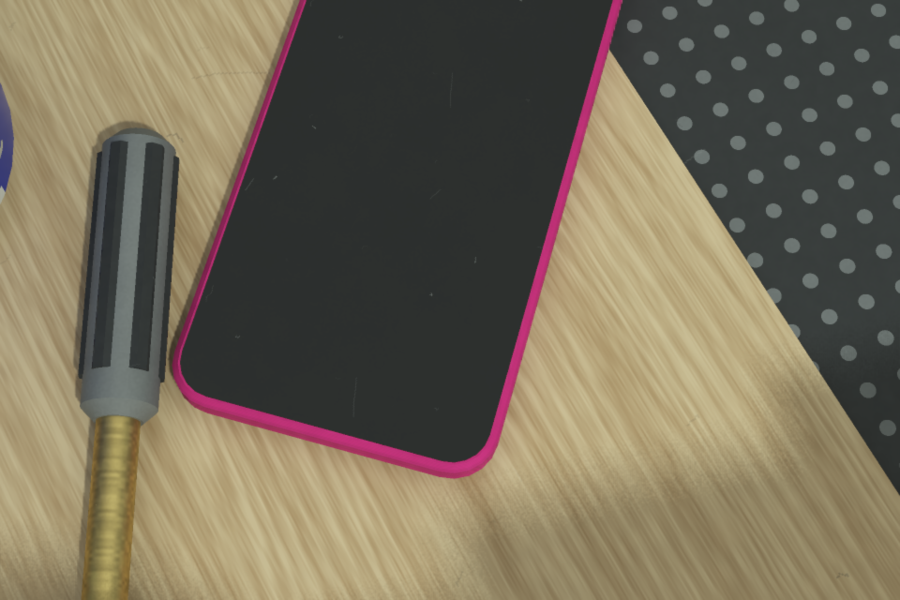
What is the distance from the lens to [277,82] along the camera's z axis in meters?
0.397

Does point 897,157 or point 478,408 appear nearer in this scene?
point 478,408

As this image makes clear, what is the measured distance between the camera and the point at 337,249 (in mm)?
383

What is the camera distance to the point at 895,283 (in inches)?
15.37

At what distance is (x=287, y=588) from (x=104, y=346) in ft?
0.217

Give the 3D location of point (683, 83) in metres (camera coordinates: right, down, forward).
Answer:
(0.057, -0.053, 0.408)

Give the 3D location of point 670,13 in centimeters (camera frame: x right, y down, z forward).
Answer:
(5.5, -7.1, 41.5)

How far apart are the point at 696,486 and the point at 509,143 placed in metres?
0.090

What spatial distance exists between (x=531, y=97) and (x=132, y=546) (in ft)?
0.454

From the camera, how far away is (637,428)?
37.7cm

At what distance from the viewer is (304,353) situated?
0.374 m

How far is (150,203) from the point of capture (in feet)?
1.236

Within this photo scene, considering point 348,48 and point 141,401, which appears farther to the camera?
point 348,48

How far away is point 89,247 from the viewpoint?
0.379 m

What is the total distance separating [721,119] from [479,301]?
78mm

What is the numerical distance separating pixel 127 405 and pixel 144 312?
0.070 ft

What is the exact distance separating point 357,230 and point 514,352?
46 millimetres

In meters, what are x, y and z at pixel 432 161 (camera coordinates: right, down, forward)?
(-0.004, -0.032, 0.390)

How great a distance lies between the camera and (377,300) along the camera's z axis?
37.8 cm

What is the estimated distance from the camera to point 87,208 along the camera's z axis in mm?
395
